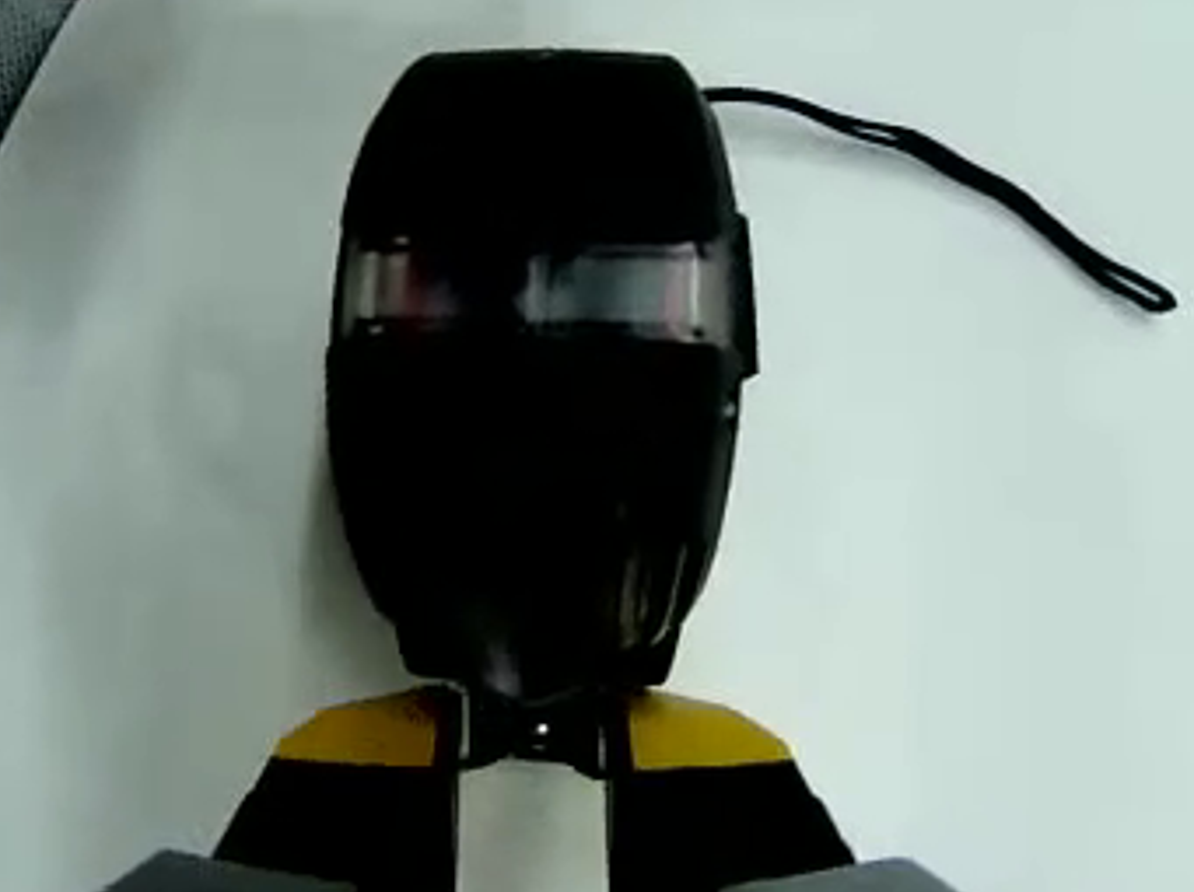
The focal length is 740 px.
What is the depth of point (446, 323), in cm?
6.8
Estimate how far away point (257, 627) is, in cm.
13.6
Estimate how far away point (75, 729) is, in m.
0.128
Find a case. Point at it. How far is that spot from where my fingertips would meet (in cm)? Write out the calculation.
Where the fingertips would meet: pixel (559, 681), depth ≈ 12.5 cm
Case: pixel (533, 372), depth ≈ 6.7 cm
Ahead = object depth - fingertip depth = 6.7 - 12.5 = -5.8 cm
Right of the fingertips ≈ -0.4 cm
Down from the fingertips ≈ -5.9 cm
Straight-line distance = √(ahead² + right² + down²) = √((-5.8)² + (-0.4)² + (-5.9)²) = 8.3 cm
